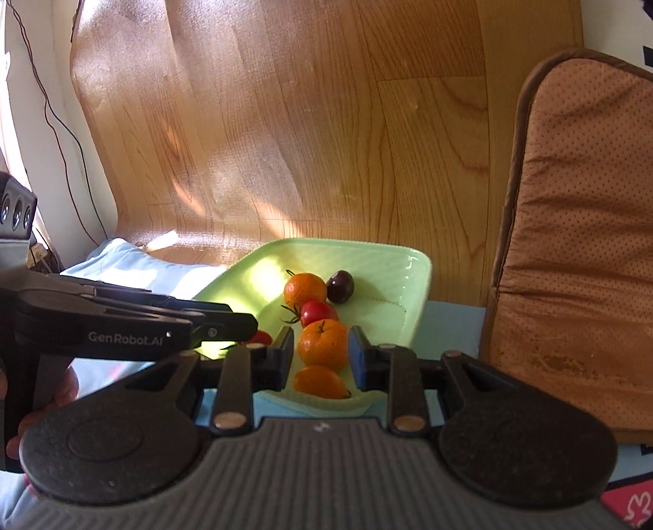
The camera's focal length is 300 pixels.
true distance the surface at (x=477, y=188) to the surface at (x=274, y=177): 8.4 inches
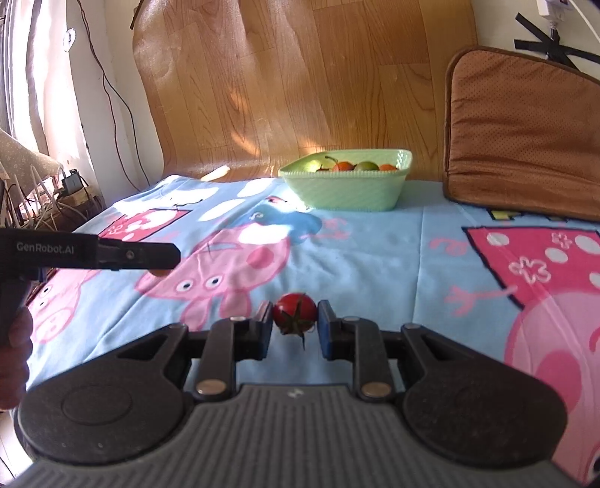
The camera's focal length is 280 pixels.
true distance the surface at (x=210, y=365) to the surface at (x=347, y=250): 8.3 inches
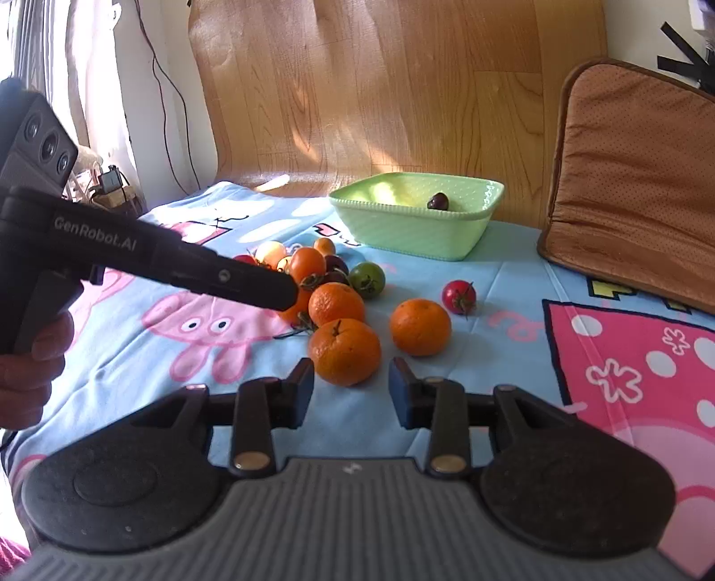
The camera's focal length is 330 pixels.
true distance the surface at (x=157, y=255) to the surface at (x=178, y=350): 6.4 inches
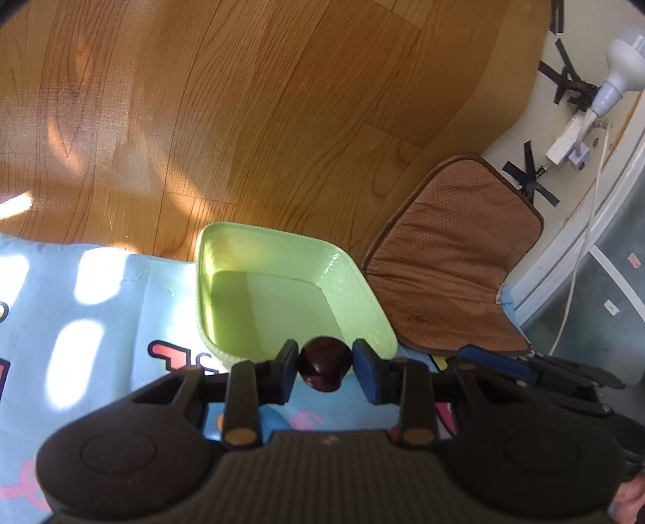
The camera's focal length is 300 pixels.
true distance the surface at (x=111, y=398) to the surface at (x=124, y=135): 9.6 inches
